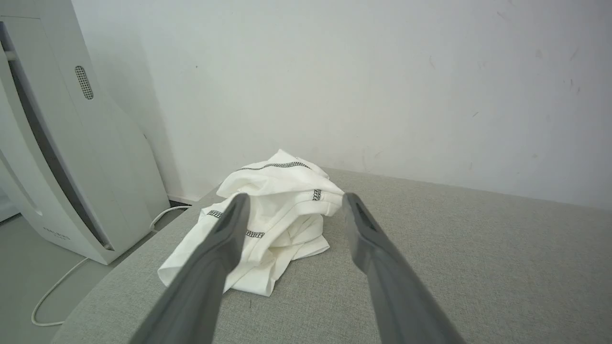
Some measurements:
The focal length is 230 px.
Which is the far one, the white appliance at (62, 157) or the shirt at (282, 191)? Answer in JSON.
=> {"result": "white appliance"}
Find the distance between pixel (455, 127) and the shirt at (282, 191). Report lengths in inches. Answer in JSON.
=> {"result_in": 20.7}
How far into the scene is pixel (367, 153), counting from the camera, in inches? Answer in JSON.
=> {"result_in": 26.8}
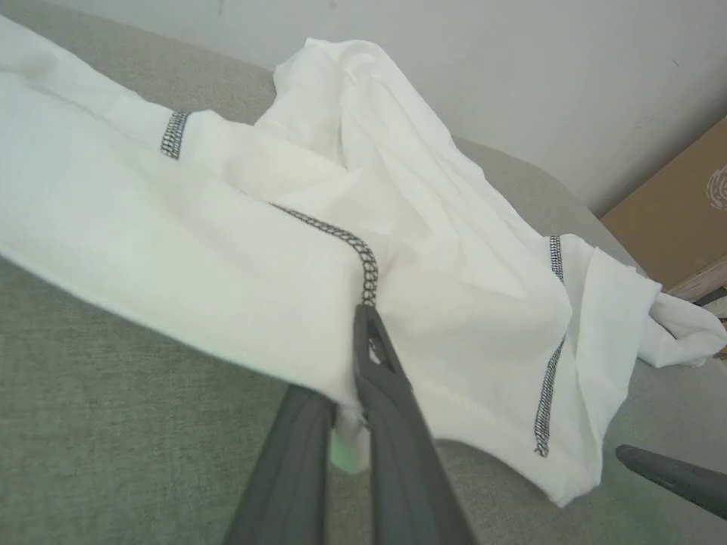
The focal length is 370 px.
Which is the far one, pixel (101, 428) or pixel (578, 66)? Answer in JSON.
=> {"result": "pixel (578, 66)"}
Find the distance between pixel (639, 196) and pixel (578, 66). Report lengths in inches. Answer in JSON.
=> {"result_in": 19.1}
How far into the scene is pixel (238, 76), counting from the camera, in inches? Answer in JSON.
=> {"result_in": 12.3}
